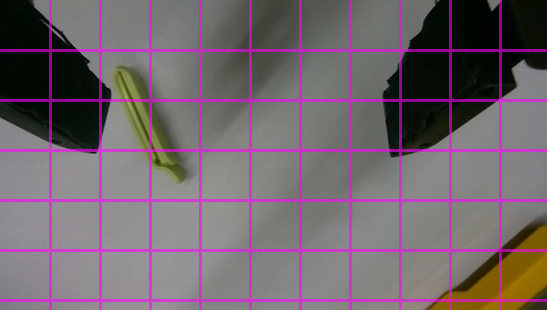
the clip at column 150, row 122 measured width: 0.014 meters.
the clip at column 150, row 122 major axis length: 0.061 meters.
